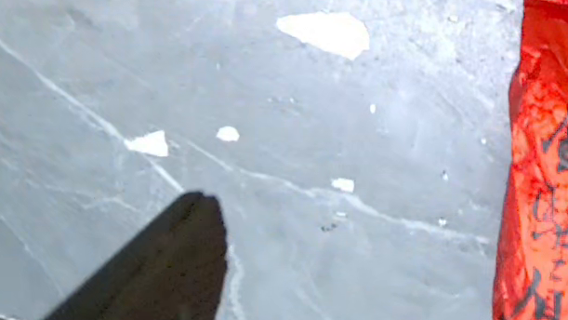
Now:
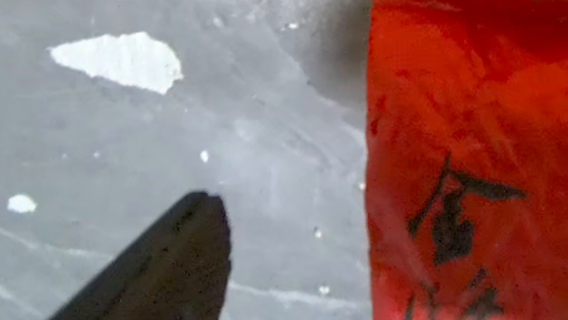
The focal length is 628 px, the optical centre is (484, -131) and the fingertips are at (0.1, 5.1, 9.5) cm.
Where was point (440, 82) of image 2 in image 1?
[565, 55]
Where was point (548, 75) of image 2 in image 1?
out of view
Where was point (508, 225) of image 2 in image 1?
out of view
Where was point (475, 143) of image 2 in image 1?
out of view
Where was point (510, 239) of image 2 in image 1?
out of view
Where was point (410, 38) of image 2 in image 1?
[547, 26]
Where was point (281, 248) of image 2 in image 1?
[415, 186]
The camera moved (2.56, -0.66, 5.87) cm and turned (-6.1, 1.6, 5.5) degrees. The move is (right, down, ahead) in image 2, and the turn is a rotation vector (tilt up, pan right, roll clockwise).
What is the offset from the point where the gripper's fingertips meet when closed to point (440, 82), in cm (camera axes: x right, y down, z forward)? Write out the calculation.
Same point in image 1: (565, 55)
Lens distortion: small
With the camera's turn undone = (565, 55) rotated by (6.1, -1.6, -5.5) degrees = (559, -24)
Disparity in x = 559 - 440 = 119 px
Pixels from centre = 559 - 484 = 75 px
Depth = (focal length * move right - pixels from centre * move ahead) / disparity = (628 * 2.56 - 75 * 5.87) / 119 = (1607.68 - 440.25) / 119 = 1167.43 / 119 = 9.8 cm
Right of the camera: about -0.7 cm
Down from the camera: about 3.1 cm
Offset = (right, down, depth) - fingertips = (-0.7, 3.1, 9.8) - (0.1, 5.1, 9.5) = (-0.8, -2.0, 0.3) cm
Would the fingertips close on that exact spot? maybe
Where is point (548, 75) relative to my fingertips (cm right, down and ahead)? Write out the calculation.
Same point in image 1: out of view, so can't triangulate
Depth by eye: about 9.1 cm
Right of the camera: about 0.9 cm
Down from the camera: about 2.8 cm
Offset = (right, down, depth) - fingertips = (0.9, 2.8, 9.1) - (0.1, 5.1, 9.5) = (0.8, -2.3, -0.4) cm
Would the fingertips close on that exact spot? no
